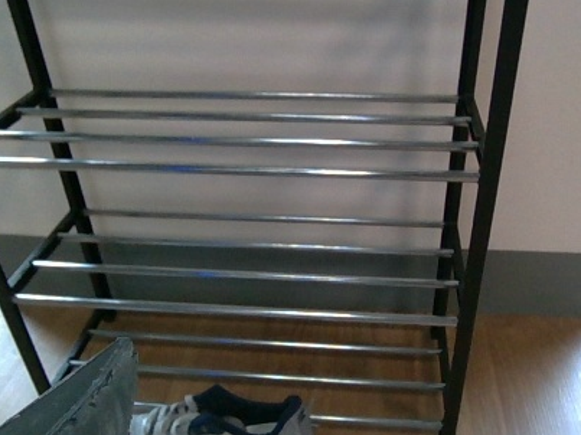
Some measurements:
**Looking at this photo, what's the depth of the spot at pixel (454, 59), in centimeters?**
59.8

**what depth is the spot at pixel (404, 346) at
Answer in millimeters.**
785

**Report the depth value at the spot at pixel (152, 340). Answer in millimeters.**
823

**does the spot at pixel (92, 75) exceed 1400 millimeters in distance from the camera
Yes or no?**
no

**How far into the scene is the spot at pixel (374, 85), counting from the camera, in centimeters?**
62.4

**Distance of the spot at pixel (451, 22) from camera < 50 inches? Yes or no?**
yes

